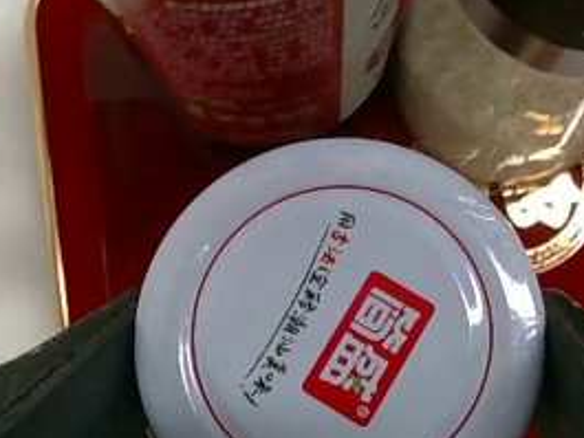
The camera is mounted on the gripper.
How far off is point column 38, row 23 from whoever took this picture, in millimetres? It's about 230 millimetres away.
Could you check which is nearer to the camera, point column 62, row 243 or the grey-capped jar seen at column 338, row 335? the grey-capped jar seen at column 338, row 335
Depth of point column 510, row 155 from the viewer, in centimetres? Looks like 20.6 centimetres.
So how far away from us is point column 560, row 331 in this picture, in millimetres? I'd estimate 120 millimetres.
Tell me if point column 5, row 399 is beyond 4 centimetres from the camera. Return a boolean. true
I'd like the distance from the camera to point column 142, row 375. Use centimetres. Close to 12.4 centimetres.
